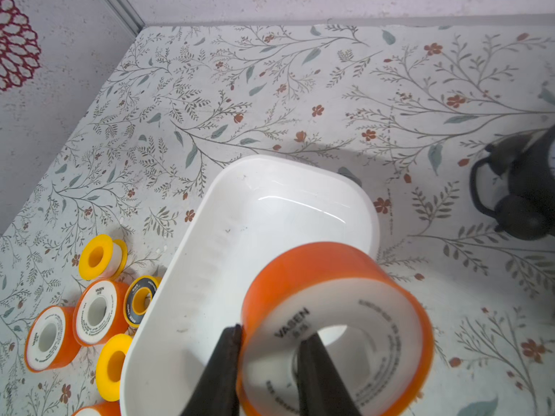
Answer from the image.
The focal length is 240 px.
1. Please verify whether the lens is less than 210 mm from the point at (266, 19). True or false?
false
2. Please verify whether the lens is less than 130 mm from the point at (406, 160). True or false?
false
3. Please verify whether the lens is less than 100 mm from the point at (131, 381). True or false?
false
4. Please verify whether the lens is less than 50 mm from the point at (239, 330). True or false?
false
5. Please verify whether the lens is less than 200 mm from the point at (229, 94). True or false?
false
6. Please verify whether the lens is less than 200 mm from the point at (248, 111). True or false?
false
